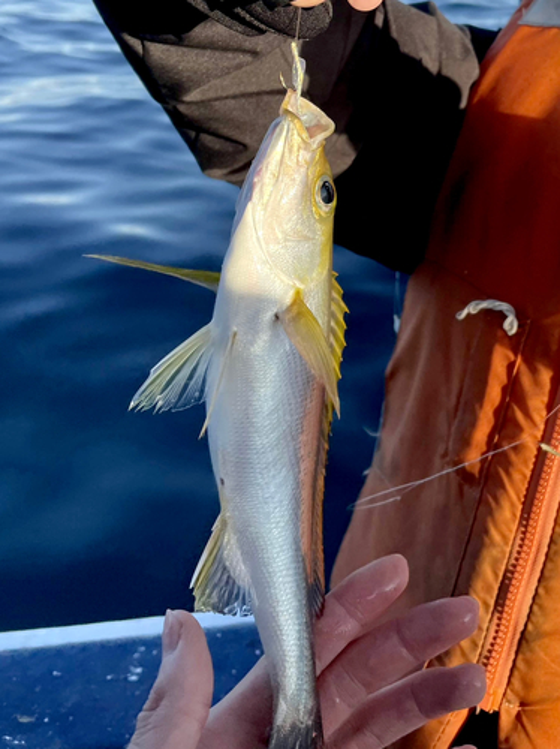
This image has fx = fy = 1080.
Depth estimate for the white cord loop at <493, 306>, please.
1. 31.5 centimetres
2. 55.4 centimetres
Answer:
2. 55.4 centimetres
